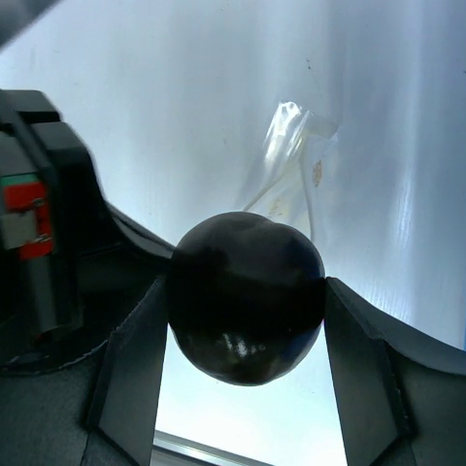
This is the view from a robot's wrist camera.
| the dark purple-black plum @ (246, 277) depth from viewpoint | 12 cm. |
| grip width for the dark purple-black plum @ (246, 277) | 6 cm. |
